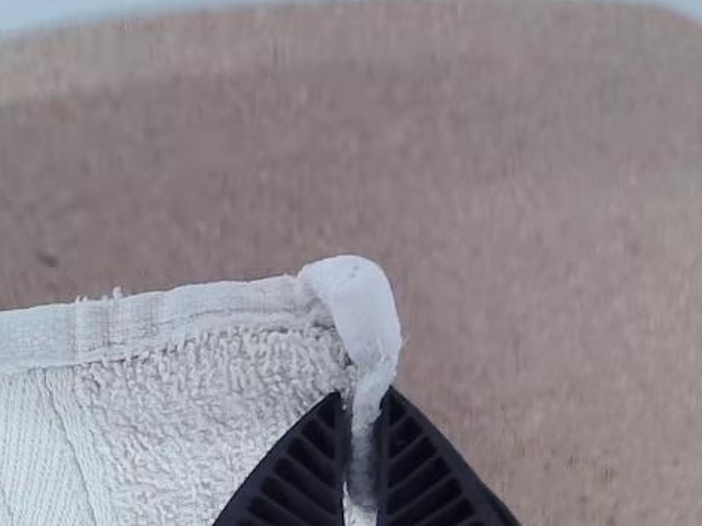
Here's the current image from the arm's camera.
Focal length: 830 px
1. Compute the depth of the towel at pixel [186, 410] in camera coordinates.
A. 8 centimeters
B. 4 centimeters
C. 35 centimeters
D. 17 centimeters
D
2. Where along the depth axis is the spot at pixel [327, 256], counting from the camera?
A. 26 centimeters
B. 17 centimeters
B
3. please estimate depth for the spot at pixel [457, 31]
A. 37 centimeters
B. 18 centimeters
B
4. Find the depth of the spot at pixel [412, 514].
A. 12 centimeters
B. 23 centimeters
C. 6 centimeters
A
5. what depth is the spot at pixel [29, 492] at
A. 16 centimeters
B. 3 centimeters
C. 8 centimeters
A
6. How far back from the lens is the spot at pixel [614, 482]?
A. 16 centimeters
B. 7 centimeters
A
